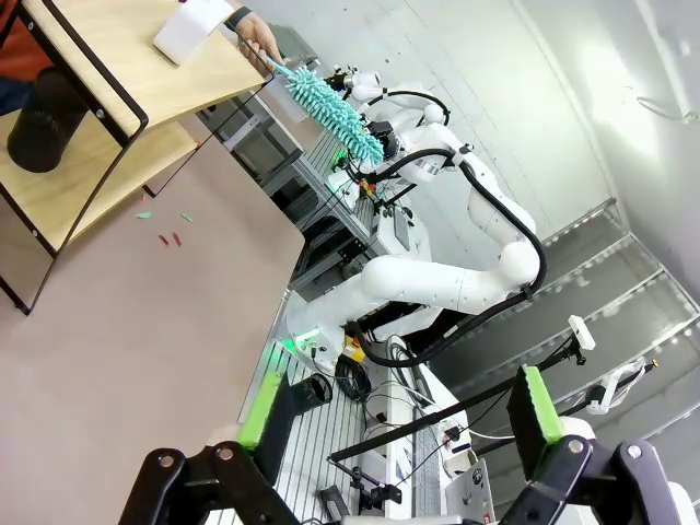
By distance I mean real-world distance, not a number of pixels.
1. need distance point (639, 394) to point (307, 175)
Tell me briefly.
Roughly 8.6 ft in a straight line.
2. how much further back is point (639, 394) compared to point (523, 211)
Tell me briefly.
4.0 ft behind.
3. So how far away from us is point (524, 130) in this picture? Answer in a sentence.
It's 11.0 ft away.
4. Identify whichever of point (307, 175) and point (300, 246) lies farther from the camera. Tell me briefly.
Point (307, 175), by depth.
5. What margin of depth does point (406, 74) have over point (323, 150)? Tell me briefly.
3.1 ft more distance.
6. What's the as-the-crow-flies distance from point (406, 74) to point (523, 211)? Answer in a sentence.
It comes to 9.3 ft.
